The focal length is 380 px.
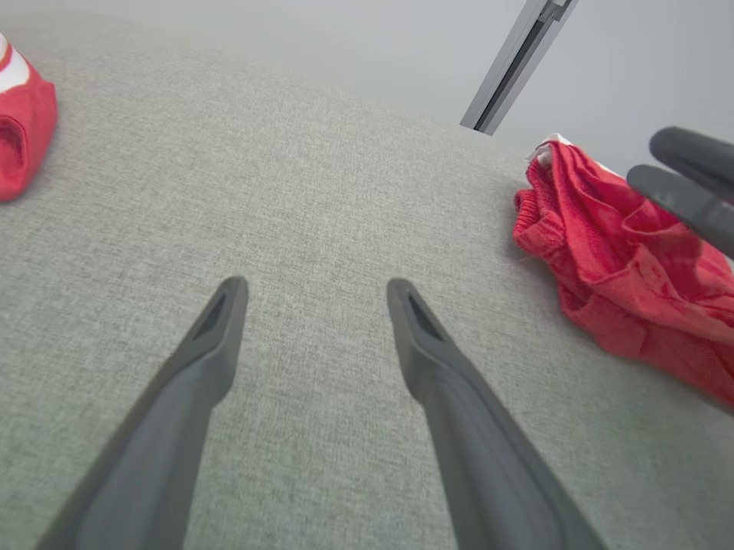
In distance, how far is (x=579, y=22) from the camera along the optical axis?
0.60 m

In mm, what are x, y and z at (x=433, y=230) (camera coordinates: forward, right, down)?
(228, 40, -27)

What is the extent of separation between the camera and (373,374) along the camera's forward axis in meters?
0.15

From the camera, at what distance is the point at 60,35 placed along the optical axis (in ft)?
0.89

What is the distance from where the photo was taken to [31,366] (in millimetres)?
112

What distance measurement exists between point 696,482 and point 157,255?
10.25 inches

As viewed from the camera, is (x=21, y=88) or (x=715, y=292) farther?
(x=715, y=292)

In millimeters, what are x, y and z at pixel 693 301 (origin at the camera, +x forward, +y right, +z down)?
(192, 158, 13)

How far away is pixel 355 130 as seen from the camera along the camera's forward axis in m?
0.29

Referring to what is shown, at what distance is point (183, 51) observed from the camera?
314 millimetres

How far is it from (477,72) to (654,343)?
1.966ft

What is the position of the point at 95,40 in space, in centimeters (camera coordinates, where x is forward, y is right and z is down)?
(27.9, -22.6, -19.6)

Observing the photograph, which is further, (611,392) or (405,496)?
(611,392)

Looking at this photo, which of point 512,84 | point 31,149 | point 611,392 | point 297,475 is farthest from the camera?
point 512,84

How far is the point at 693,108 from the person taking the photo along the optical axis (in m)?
0.68

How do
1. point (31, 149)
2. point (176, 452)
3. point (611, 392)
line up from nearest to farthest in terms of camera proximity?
1. point (176, 452)
2. point (31, 149)
3. point (611, 392)

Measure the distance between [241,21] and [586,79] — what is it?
601 mm

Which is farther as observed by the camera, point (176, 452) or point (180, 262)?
point (180, 262)

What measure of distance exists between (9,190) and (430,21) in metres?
0.65

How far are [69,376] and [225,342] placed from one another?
0.250 feet

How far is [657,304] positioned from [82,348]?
9.39 inches

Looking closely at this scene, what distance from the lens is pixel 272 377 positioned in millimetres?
139

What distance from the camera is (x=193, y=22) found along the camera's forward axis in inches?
23.49
